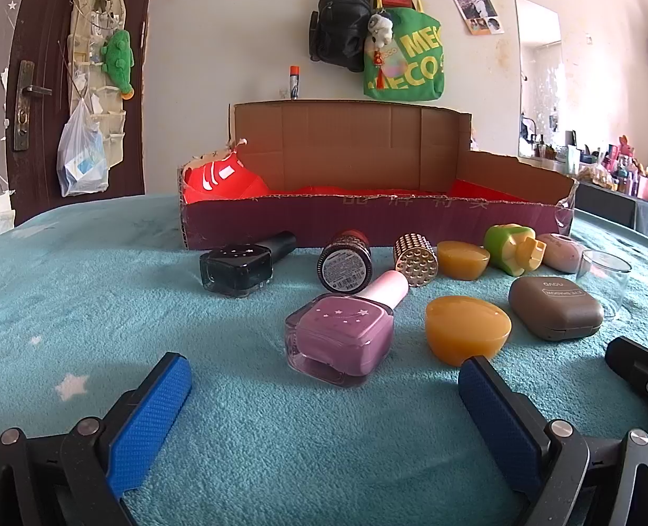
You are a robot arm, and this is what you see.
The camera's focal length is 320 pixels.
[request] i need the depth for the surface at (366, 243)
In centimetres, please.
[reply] The surface at (366, 243) sits about 20.2 cm away.
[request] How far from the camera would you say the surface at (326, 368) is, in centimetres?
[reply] It's about 11.6 cm away.
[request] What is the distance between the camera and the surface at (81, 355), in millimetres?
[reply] It's about 108 mm away.
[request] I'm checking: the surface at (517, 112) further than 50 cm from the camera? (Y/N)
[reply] Y.
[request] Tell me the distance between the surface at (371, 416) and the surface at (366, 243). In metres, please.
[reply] I get 0.125 m.
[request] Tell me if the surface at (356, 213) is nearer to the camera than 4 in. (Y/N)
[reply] N.
